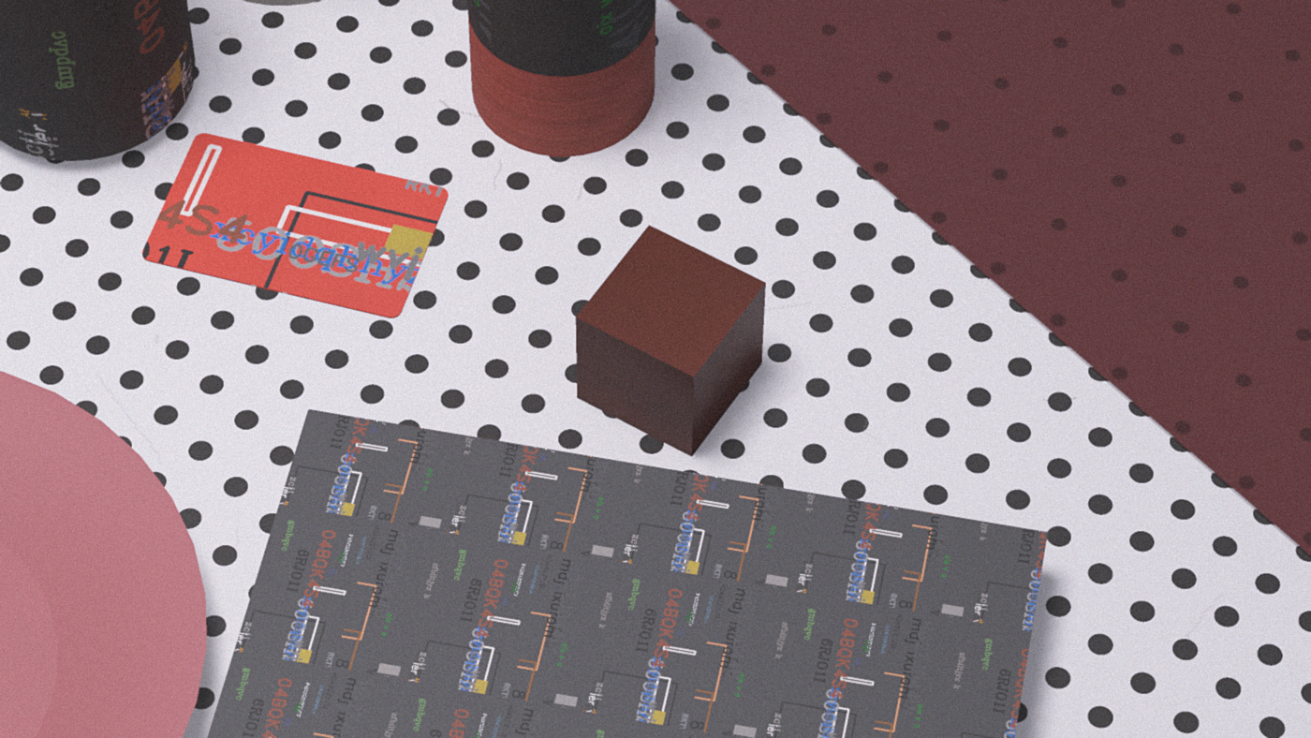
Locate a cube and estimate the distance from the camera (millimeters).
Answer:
(670, 340), 1139 millimeters

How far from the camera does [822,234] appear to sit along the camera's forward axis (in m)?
1.216

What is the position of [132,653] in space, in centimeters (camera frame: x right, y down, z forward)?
(-15.1, 8.2, 110.8)

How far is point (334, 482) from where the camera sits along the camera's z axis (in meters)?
1.131

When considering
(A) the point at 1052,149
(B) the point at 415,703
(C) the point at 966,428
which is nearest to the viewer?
(B) the point at 415,703

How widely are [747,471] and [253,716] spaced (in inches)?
6.91

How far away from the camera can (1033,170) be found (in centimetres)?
240.3

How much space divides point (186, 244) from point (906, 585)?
263 mm

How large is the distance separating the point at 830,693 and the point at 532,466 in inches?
4.58

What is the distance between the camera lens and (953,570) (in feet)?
3.656

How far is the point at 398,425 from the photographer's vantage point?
114.3cm

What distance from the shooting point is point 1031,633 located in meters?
1.102

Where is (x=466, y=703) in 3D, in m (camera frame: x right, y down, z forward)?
(-0.054, 0.095, 1.087)

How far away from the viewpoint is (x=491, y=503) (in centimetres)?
112.7

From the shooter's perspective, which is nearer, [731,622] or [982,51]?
[731,622]

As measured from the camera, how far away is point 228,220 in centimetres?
121.6

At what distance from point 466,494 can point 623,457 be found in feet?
0.193

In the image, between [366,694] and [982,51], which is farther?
[982,51]
